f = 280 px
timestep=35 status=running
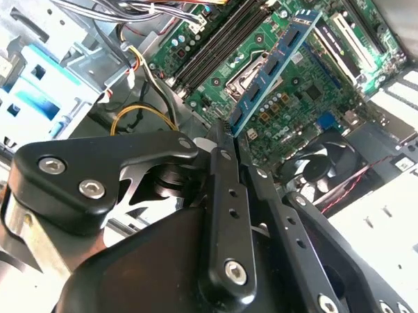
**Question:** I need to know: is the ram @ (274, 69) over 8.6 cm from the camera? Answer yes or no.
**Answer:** Yes

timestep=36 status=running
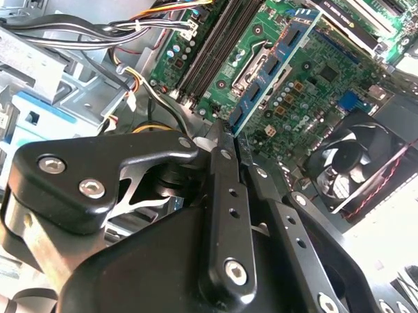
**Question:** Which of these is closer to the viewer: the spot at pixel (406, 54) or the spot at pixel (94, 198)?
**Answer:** spot at pixel (94, 198)

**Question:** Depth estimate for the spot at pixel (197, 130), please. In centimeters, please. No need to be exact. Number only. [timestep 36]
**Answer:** 39

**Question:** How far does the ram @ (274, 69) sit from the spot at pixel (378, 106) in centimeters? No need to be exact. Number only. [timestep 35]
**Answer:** 27

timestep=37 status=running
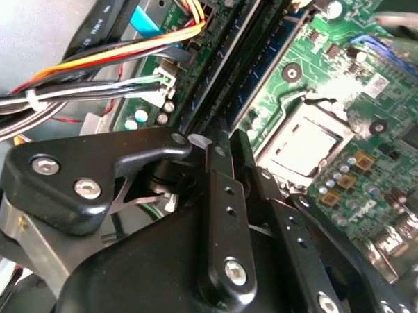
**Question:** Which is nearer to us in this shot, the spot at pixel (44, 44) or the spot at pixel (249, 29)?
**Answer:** spot at pixel (249, 29)

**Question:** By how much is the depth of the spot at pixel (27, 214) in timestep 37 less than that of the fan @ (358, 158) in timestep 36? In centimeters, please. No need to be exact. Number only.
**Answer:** 20

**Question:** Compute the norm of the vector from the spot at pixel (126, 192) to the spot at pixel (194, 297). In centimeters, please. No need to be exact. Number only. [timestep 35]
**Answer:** 5

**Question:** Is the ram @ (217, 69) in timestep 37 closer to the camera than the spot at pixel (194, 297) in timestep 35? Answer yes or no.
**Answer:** No

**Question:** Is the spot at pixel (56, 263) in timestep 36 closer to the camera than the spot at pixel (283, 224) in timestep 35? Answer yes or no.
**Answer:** Yes

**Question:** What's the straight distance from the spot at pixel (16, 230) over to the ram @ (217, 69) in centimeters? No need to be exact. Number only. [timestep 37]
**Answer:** 11

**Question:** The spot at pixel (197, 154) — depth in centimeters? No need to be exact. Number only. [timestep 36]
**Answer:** 12

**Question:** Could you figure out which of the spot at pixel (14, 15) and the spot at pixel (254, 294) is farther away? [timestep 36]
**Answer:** spot at pixel (14, 15)

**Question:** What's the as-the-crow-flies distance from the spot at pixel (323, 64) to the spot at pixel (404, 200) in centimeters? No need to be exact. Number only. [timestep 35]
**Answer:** 32

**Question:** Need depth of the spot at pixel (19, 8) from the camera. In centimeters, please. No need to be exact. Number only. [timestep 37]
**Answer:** 16

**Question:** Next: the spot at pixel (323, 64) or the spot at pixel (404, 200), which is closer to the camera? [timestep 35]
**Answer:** spot at pixel (323, 64)

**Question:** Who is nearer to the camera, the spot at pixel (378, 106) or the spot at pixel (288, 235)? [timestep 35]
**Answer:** spot at pixel (288, 235)

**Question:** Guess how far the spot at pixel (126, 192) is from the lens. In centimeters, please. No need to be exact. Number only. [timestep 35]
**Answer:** 10

